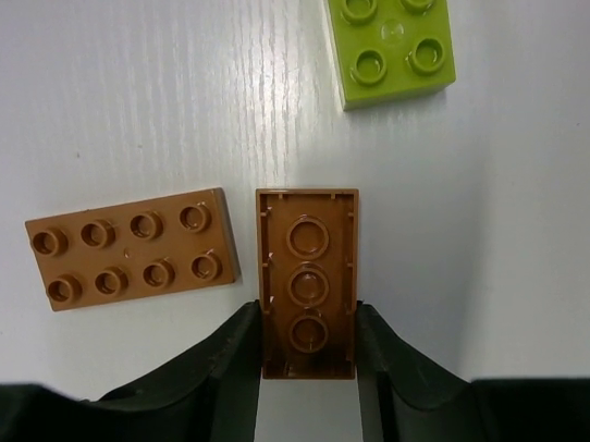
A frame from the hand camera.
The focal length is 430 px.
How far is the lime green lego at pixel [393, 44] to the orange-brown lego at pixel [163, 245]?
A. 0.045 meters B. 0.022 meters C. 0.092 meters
C.
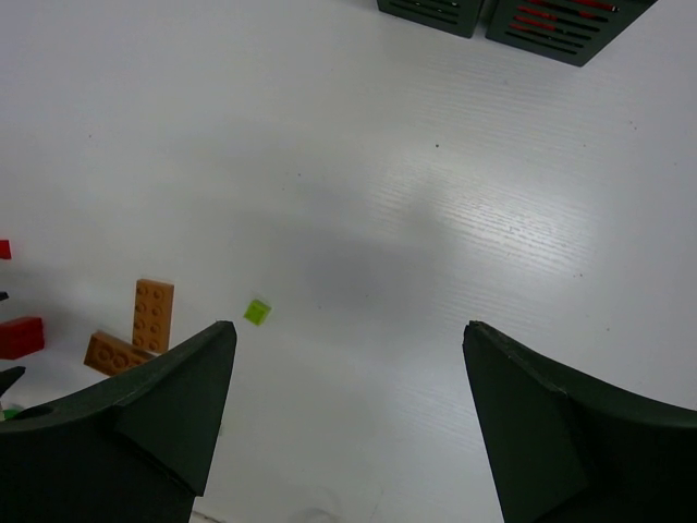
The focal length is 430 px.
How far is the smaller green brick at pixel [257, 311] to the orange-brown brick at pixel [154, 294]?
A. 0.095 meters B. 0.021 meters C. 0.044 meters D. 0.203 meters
A.
